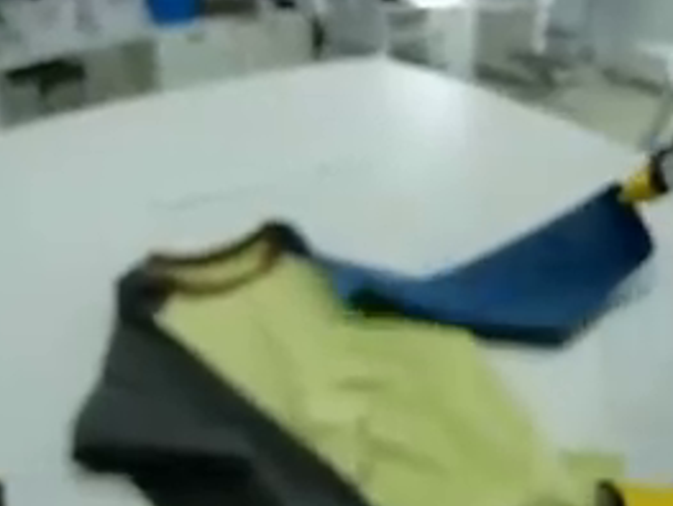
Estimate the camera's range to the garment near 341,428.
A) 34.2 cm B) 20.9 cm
A

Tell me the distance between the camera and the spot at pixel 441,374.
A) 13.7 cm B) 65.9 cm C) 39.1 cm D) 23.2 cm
C

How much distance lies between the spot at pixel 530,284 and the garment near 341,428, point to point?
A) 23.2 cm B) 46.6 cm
A

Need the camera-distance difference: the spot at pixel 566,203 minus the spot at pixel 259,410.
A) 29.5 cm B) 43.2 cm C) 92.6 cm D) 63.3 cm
A

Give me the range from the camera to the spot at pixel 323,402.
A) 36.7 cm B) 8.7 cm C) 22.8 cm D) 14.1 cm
A

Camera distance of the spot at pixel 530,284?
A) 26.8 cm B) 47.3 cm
B

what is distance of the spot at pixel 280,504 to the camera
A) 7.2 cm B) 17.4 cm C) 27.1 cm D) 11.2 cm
C

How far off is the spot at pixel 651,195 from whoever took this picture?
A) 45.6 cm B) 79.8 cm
A

